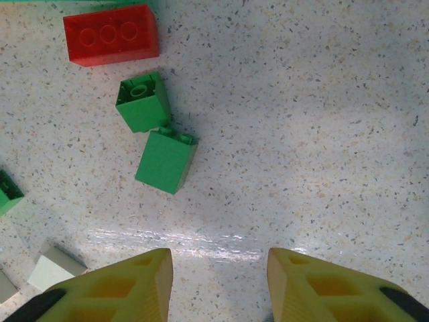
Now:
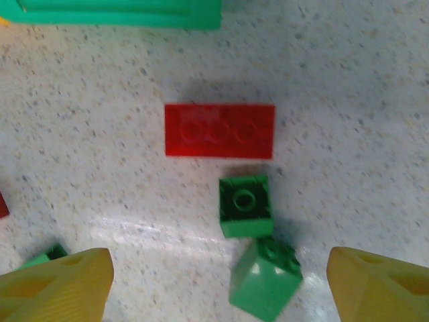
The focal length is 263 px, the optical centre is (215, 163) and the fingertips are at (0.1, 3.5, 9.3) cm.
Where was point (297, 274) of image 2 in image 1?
[188, 142]
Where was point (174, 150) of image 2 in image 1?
[77, 55]
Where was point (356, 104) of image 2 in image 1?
[223, 5]
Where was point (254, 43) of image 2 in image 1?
out of view
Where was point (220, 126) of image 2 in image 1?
[108, 29]
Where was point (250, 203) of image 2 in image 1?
[143, 91]
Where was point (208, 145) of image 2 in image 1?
[102, 47]
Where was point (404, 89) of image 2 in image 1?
out of view
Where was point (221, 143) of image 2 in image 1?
[112, 44]
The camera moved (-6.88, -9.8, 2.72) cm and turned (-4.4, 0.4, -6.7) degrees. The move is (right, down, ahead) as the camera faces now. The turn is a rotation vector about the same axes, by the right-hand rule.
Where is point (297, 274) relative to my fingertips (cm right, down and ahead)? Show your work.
Match in image 1: (188, 142)
Lens distortion: small
Corrected for the turn = (188, 142) rotated by (4.4, -0.4, 6.7) degrees = (190, 118)
Shift in y = 118 - 274 = -156 px
Pixels from centre = 118 - 163 = -45 px
Depth = (focal length · move down - pixels from centre · move ahead) / shift = (263 · (-9.8) - (-45) · 2.72) / (-156) = (-2577.4 - (-122.4)) / (-156) = -2455 / (-156) = 15.7 cm
Right of the camera = (x - centre x) · depth / focal length = (297 - 215) · 15.7 / 263 = 4.9 cm
Down from the camera = (y - centre y) · depth / focal length = (274 - 163) · 15.7 / 263 = 6.6 cm
Offset = (right, down, depth) - fingertips = (4.9, 6.6, 15.7) - (0.1, 3.5, 9.3) = (4.8, 3.1, 6.4) cm
Between the fingers? no
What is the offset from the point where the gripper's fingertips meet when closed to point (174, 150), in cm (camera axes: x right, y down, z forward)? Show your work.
Match in image 1: (77, 55)
Lens distortion: small
Corrected for the turn = (77, 55) rotated by (4.4, -0.4, 6.7) degrees = (85, 14)
Shift in y = 14 - 150 = -136 px
Pixels from centre = 14 - 163 = -149 px
Depth = (focal length · move down - pixels from centre · move ahead) / shift = (263 · (-9.8) - (-149) · 2.72) / (-136) = (-2577.4 - (-405.28)) / (-136) = -2172.12 / (-136) = 16.0 cm
Right of the camera = (x - centre x) · depth / focal length = (174 - 215) · 16.0 / 263 = -2.5 cm
Down from the camera = (y - centre y) · depth / focal length = (150 - 163) · 16.0 / 263 = -0.8 cm
Offset = (right, down, depth) - fingertips = (-2.5, -0.8, 16.0) - (0.1, 3.5, 9.3) = (-2.6, -4.3, 6.7) cm
Between the fingers? no
